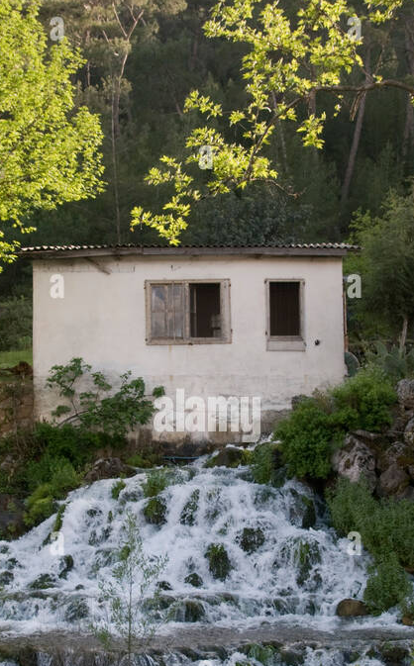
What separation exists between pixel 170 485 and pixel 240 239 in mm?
13342

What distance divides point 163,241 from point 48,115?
34.4ft

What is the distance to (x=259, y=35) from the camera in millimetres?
9612

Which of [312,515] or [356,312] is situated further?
[356,312]

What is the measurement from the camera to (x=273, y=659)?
462 inches

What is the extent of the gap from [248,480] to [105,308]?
5793 millimetres

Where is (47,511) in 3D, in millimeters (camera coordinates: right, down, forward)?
(-2959, 3285, 17497)

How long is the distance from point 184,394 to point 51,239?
14801 mm

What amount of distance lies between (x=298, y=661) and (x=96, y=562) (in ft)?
17.0

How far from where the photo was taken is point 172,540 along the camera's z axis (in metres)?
16.4

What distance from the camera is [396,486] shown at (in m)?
16.5

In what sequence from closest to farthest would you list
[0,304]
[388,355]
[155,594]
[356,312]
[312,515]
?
[155,594] < [312,515] < [388,355] < [356,312] < [0,304]

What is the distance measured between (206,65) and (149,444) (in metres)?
29.9

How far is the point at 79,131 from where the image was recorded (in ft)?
73.7

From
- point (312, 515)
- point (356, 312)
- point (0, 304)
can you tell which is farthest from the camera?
point (0, 304)

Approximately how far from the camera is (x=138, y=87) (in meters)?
45.2

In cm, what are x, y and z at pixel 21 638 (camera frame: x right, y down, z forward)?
(-253, 415, 1267)

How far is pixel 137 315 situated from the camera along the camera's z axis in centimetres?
2149

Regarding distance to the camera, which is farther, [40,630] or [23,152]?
[23,152]

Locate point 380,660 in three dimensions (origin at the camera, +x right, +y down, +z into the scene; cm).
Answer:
(215, 403, 1145)

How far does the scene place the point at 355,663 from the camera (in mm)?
11577

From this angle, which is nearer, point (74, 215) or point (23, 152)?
point (23, 152)

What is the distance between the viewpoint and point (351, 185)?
1567 inches
